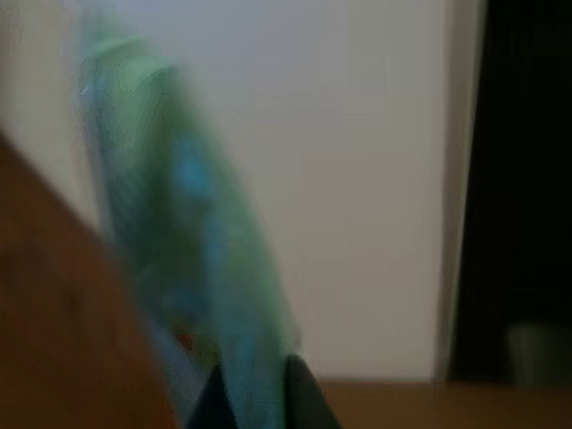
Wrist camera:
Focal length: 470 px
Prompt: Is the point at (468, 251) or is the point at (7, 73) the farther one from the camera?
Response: The point at (468, 251).

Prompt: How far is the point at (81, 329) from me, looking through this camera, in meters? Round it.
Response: 0.48 m.

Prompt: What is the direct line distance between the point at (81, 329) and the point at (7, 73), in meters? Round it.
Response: 0.27 m.

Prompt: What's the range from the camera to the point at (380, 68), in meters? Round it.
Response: 0.31 m.

